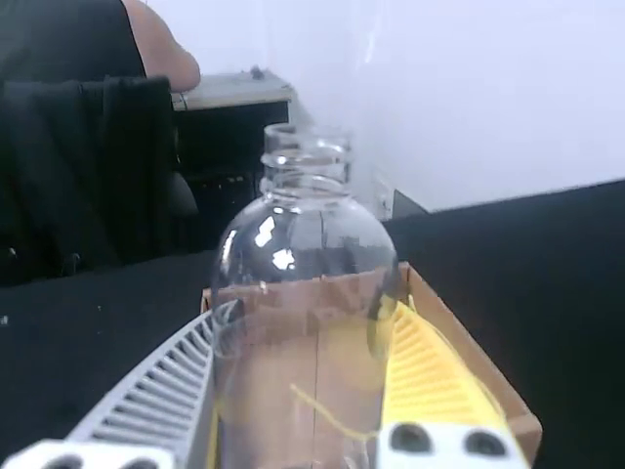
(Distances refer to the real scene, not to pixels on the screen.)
If I drew a straight line from pixel (488, 350) to pixel (620, 405), how long would it be? Straight line: 10.8 centimetres.
If I drew a straight line from pixel (518, 320) to pixel (511, 375), how long would it be? Straight line: 9.1 centimetres.
If I drew a straight line from pixel (577, 271) to pixel (550, 417), how long would it be? Straight line: 26.5 centimetres.
Need the camera-distance difference: pixel (518, 320) minus pixel (511, 375). Approximately 7.5 centimetres.
what is distance of pixel (577, 447) to the camera 29.7 centimetres or so.
does the camera sit more than 80 centimetres from pixel (620, 405)
(yes/no) no
